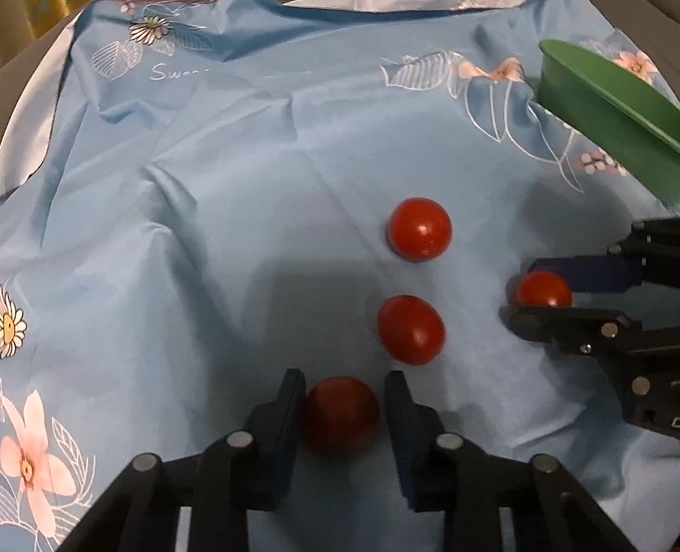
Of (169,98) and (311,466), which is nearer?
(311,466)

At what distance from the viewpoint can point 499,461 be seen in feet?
0.22

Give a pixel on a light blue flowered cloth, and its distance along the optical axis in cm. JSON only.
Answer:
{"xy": [222, 177], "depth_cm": 20.0}

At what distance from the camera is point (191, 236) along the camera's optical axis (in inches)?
6.84

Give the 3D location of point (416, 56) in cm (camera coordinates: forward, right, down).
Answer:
(31.5, 8.9, -26.7)

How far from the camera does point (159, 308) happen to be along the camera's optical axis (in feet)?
0.41

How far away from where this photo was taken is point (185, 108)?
226 millimetres

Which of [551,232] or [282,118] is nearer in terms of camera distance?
[551,232]

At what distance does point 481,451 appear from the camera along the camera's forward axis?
68 mm

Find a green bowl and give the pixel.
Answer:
(620, 113)

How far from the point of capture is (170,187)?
17.9cm

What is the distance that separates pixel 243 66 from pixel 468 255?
0.36 m

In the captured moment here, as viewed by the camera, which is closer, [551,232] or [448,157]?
[551,232]

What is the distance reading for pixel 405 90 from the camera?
23.4 centimetres

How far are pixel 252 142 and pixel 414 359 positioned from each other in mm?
175

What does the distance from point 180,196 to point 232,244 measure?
0.06m

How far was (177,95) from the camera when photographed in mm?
282

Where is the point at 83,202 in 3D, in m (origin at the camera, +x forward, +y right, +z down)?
(0.171, -0.183, -0.057)

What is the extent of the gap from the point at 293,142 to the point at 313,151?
17 mm
